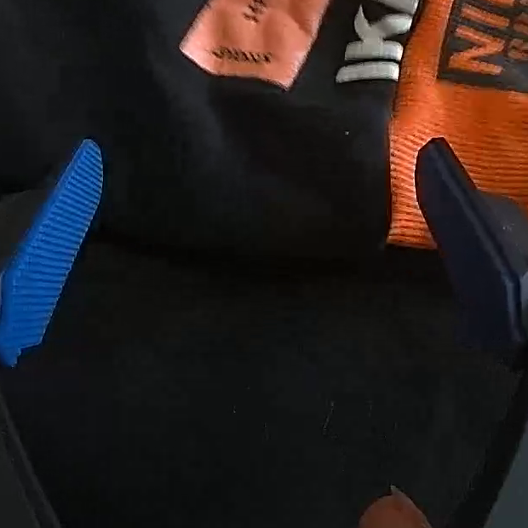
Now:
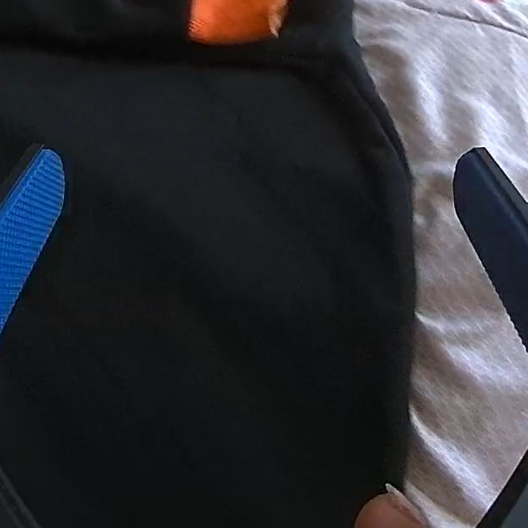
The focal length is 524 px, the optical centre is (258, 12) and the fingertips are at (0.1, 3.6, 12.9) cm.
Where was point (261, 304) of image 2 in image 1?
out of view
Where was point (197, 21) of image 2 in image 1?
[396, 198]
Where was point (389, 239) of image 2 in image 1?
out of view
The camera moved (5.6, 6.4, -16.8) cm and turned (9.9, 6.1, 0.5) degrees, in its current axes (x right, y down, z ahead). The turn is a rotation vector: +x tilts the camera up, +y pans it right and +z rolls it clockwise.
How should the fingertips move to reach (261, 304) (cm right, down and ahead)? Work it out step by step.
Match in image 1: out of view, so can't triangulate
Depth by eye ≈ 17.9 cm
Right of the camera ≈ 0.1 cm
Down from the camera ≈ 11.2 cm
Offset = (right, down, depth) - fingertips = (0.1, 11.2, 17.9) - (0.1, 3.6, 12.9) = (0.0, 7.6, 5.0) cm
Between the fingers? no
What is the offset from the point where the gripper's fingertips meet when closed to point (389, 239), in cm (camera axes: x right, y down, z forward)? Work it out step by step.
Match in image 1: out of view, so can't triangulate
Depth by eye ≈ 18.8 cm
Right of the camera ≈ 5.2 cm
Down from the camera ≈ 9.0 cm
Offset = (right, down, depth) - fingertips = (5.2, 9.0, 18.8) - (0.1, 3.6, 12.9) = (5.1, 5.4, 5.9) cm
Between the fingers? no
